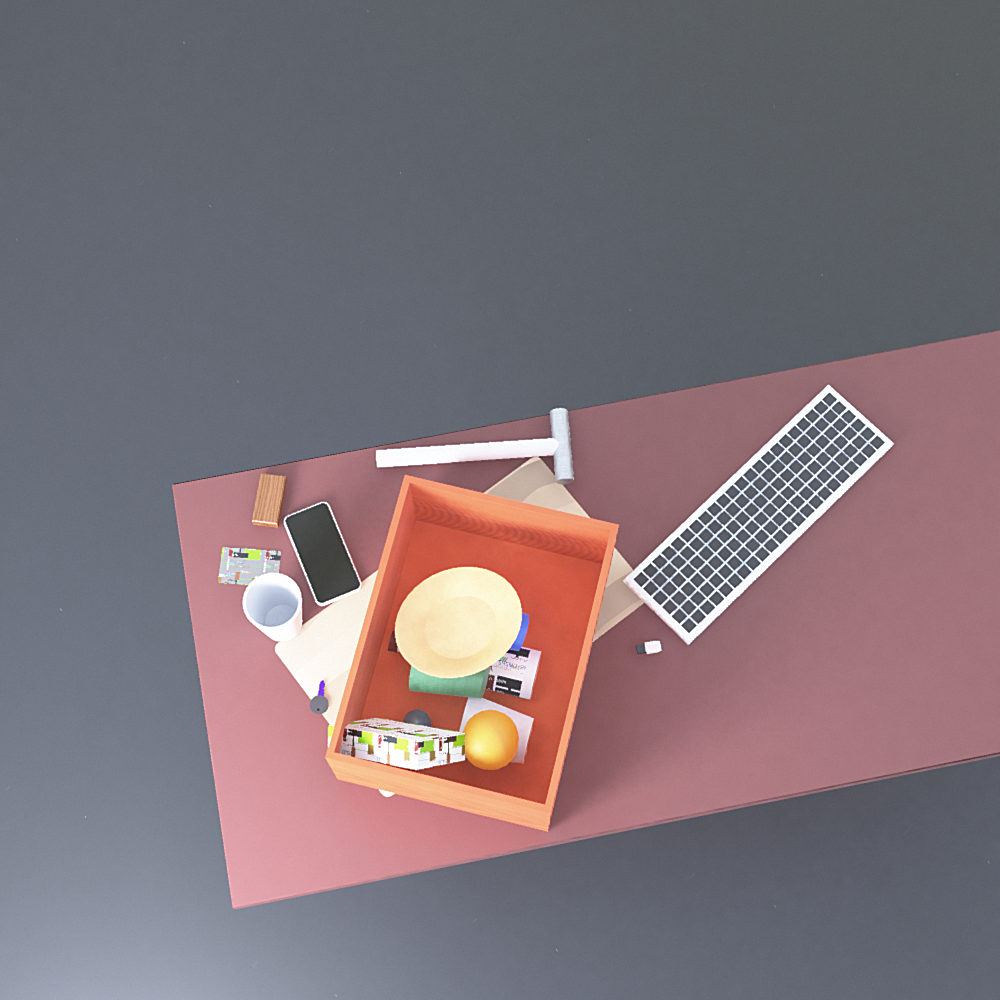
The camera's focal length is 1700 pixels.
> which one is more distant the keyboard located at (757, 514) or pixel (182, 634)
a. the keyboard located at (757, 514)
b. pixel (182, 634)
b
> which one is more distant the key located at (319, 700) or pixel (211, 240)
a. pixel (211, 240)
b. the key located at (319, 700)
a
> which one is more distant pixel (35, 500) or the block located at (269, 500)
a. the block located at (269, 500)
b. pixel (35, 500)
b
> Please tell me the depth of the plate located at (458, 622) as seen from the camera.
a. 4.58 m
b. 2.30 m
b
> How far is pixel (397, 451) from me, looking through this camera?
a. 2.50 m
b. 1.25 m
a
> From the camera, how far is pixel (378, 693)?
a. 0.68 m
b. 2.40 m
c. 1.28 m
b
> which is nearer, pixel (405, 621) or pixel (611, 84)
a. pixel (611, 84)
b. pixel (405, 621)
b
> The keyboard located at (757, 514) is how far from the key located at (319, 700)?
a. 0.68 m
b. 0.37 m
a
